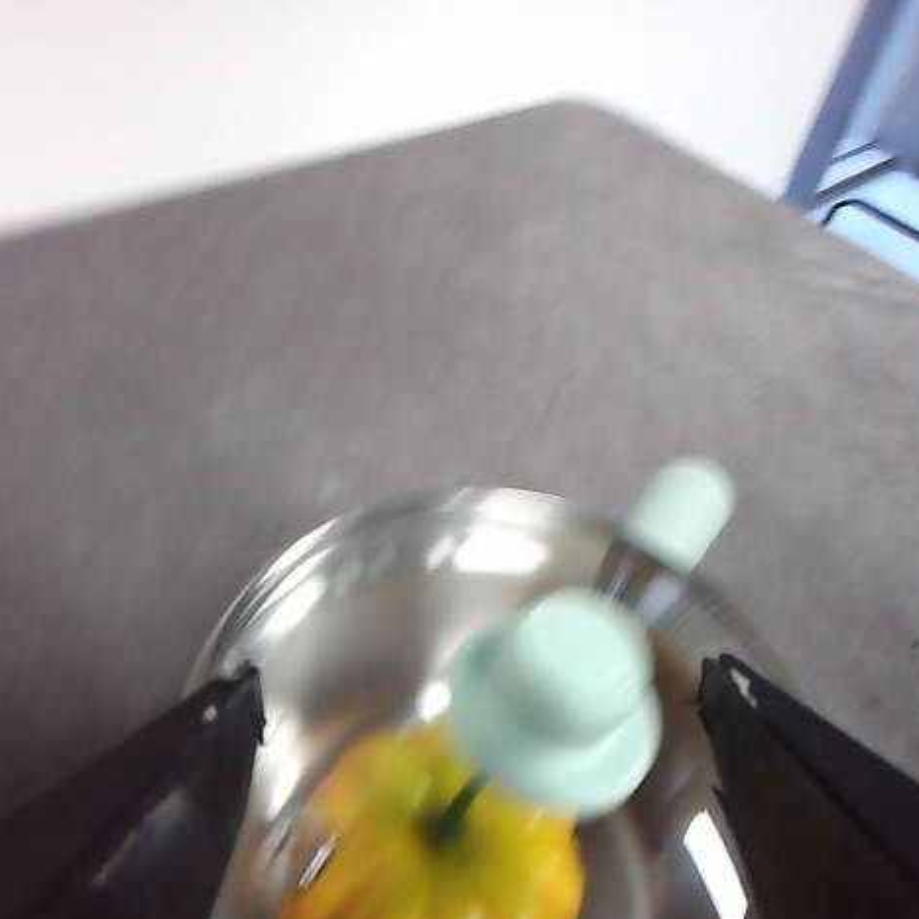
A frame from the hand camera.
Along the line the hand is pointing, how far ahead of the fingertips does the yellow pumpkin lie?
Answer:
about 0.071m
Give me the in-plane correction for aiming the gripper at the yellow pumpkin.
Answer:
right by 0.002m and down by 0.103m
